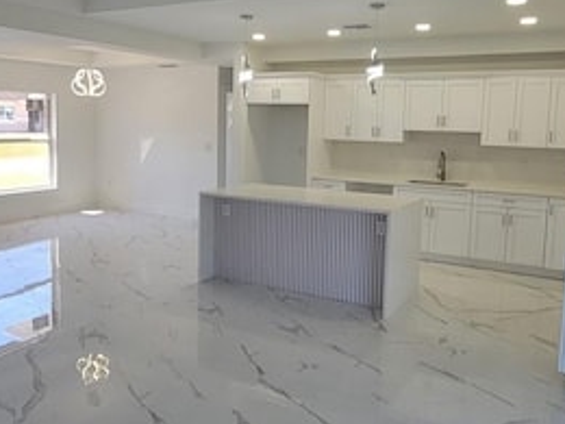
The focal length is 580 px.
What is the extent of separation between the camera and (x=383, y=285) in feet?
15.3

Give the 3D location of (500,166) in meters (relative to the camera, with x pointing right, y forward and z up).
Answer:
(2.38, 6.44, 0.51)

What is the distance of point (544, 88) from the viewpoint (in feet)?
18.9

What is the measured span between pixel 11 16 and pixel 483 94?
455 centimetres

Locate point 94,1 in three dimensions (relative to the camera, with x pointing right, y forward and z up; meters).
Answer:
(-1.71, 5.18, 1.92)

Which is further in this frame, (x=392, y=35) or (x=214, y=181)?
(x=214, y=181)

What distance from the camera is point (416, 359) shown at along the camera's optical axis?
150 inches

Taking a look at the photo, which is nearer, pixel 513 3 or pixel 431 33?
pixel 513 3

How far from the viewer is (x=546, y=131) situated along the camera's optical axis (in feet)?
19.1

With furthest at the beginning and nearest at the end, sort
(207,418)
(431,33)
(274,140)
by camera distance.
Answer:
(274,140)
(431,33)
(207,418)

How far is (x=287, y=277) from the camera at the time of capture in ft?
17.0

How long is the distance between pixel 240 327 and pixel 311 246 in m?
1.09

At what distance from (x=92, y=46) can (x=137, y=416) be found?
403 centimetres

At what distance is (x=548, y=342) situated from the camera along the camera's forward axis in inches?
164

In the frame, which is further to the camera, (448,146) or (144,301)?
(448,146)

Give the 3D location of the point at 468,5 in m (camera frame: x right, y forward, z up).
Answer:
(1.46, 4.55, 1.63)

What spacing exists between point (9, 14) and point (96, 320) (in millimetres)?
2617

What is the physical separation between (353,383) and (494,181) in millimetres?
3811

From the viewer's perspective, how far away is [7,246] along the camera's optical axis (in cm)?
657

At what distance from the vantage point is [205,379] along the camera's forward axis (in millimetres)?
3411

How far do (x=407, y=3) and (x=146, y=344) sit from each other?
3183mm

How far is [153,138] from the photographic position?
28.3ft

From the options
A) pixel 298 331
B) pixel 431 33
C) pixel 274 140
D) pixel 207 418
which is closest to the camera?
pixel 207 418
